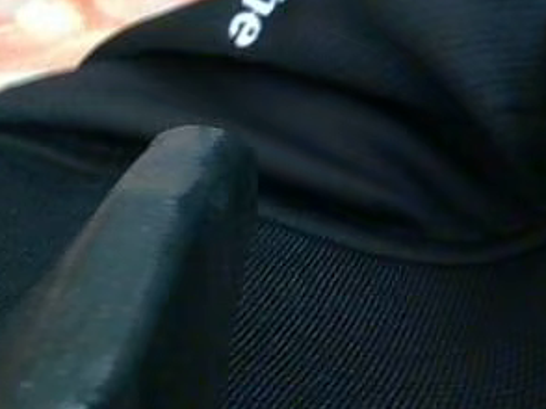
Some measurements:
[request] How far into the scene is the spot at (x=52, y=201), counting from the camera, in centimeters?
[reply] I'd say 12.6 centimeters.
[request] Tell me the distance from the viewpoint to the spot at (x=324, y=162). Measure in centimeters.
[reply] The spot at (x=324, y=162) sits about 12.8 centimeters away.
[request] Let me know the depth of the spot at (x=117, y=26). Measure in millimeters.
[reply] Close to 244 millimeters.
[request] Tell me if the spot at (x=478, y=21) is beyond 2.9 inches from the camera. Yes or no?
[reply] yes
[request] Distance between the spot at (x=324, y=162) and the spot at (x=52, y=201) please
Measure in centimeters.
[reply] That's roughly 4.4 centimeters.
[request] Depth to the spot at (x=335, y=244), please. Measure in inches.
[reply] That's 4.8 inches.
